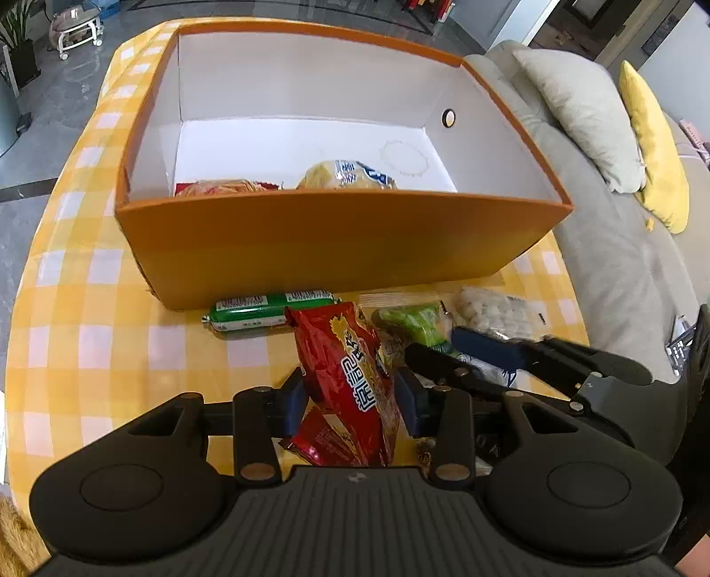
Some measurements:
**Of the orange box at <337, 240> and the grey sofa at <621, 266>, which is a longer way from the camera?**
the grey sofa

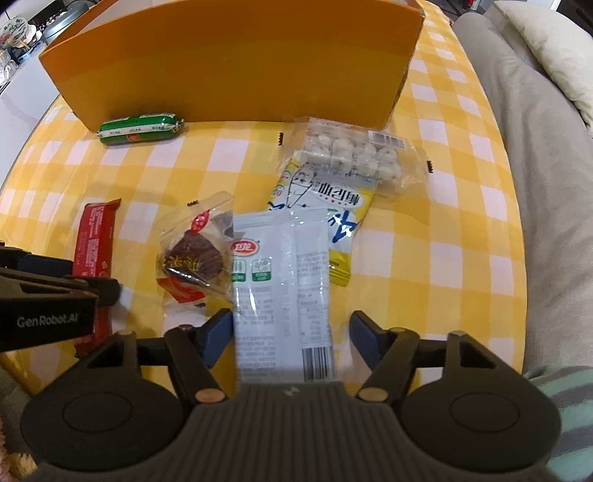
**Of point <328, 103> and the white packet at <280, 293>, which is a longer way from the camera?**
point <328, 103>

